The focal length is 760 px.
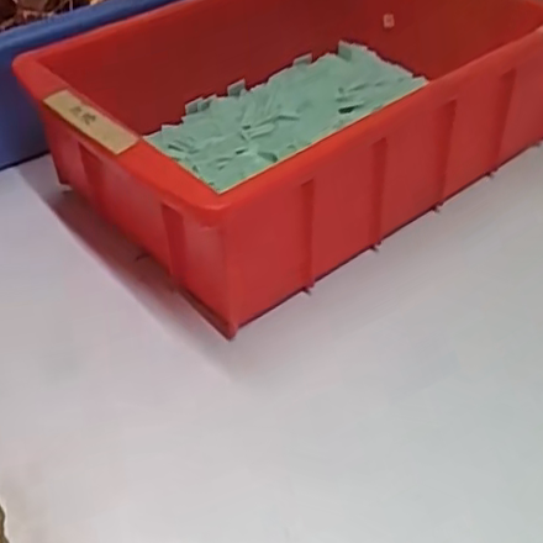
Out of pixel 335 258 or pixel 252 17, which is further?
pixel 252 17

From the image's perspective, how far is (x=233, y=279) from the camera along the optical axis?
24.9 cm

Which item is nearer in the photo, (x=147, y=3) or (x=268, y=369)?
(x=268, y=369)

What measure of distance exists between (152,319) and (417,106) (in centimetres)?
12.0

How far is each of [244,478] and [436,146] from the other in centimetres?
14.0

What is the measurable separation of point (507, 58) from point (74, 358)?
19.6 cm

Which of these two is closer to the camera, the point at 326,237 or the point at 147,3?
the point at 326,237

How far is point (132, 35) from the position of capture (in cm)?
30.8

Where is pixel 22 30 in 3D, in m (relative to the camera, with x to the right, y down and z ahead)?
(-0.097, -0.094, 0.295)

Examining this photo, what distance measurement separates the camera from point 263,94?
366 millimetres

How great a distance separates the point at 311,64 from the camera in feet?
1.27

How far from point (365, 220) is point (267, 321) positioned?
5.2cm

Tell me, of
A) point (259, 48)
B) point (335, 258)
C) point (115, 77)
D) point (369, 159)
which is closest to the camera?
point (369, 159)

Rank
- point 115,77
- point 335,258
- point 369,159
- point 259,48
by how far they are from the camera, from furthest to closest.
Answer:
point 259,48 → point 115,77 → point 335,258 → point 369,159

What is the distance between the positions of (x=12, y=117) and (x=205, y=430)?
15.5 cm

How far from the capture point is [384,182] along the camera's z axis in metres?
0.28

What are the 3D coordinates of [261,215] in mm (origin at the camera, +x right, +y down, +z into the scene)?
(-3, -17, 231)

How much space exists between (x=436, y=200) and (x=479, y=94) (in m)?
0.05

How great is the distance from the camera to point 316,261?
27.4 centimetres

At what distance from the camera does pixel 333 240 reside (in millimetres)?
273

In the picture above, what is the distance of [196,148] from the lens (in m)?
0.34

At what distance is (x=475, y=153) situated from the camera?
31.1 centimetres

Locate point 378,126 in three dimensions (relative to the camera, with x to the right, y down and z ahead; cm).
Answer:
(3.5, -4.8, 25.0)
